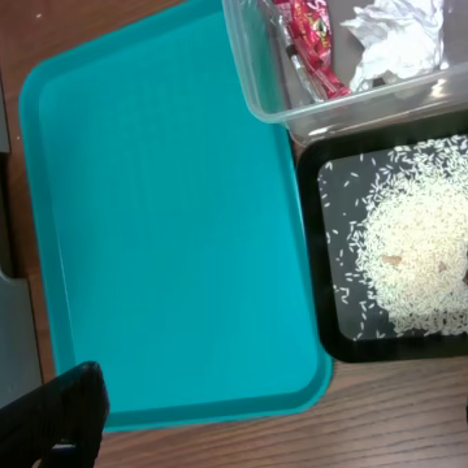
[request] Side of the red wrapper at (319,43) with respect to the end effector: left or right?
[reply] right
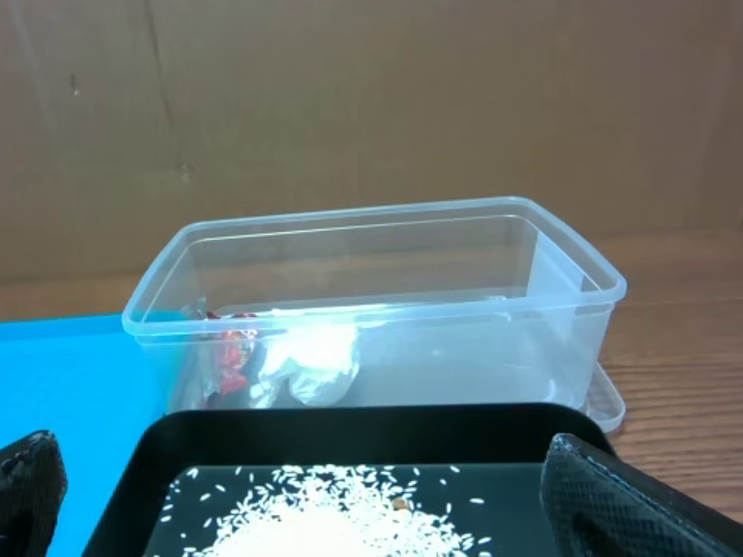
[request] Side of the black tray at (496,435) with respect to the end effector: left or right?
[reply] right
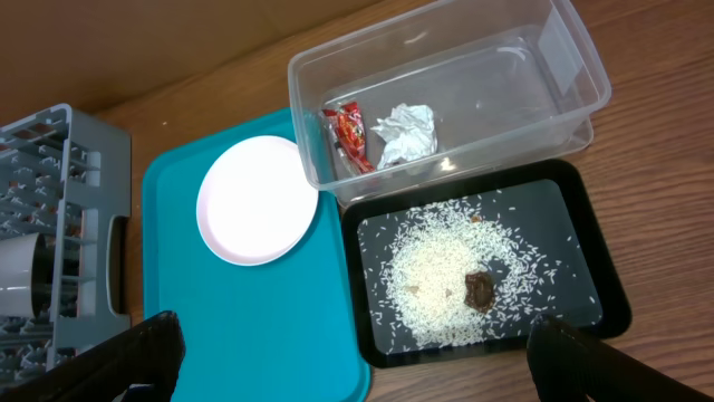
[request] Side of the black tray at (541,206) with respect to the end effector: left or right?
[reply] right
